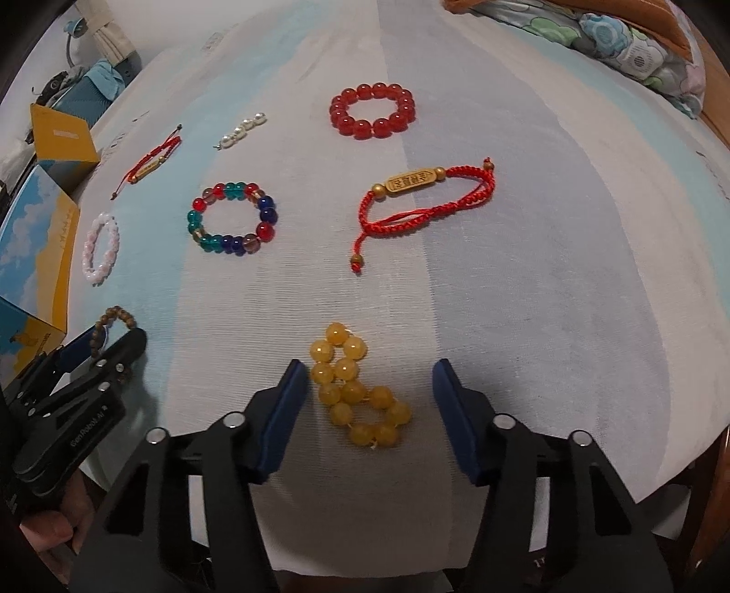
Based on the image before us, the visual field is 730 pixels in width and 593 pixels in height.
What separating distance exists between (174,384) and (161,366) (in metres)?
0.02

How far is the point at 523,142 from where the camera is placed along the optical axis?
0.16 meters

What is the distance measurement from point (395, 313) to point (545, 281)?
78 millimetres

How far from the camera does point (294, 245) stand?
0.14 m

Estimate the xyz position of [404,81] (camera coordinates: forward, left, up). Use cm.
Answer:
(20.7, -3.0, 20.5)

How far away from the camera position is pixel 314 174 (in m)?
0.16

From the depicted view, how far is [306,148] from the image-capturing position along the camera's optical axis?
0.569 feet

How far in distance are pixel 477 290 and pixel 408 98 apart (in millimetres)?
159

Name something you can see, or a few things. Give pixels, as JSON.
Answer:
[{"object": "folded yellow bead bracelet", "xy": [346, 392]}]

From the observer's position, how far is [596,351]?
0.10m

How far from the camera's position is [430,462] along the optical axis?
9.9 centimetres

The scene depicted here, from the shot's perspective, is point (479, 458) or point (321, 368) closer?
point (479, 458)

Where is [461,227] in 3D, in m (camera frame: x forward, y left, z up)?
(0.137, -0.046, 0.036)

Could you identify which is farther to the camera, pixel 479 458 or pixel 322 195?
pixel 322 195

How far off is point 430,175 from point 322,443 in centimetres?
14.5

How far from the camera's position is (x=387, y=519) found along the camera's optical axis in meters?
0.09

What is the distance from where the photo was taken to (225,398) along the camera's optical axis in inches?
4.60
